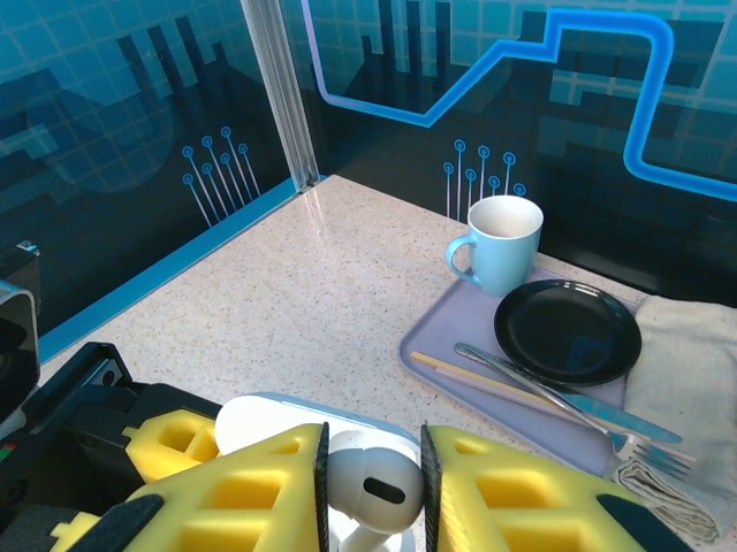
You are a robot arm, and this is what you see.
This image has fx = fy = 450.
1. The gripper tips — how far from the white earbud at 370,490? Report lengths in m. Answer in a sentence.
From the fingertips, the distance to the white earbud at 370,490 comes to 0.010 m.
